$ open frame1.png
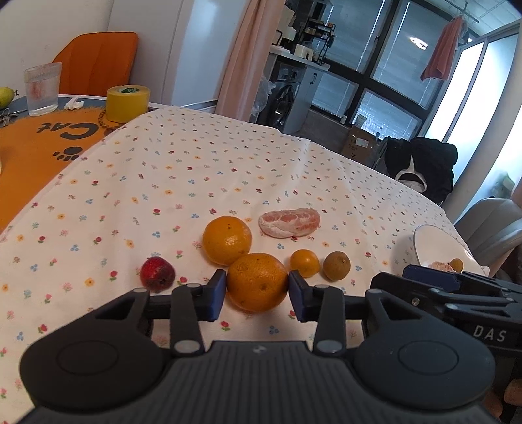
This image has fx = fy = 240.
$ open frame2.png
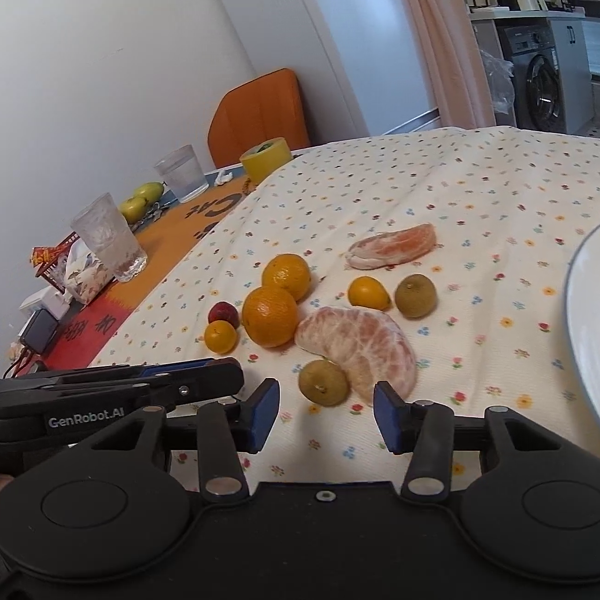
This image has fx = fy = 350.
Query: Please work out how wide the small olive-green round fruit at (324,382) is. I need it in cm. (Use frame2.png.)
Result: 3.1
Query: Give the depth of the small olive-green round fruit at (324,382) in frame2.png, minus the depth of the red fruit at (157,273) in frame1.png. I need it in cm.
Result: 3.8
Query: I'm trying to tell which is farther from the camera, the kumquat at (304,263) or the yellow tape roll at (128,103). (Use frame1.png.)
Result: yellow tape roll
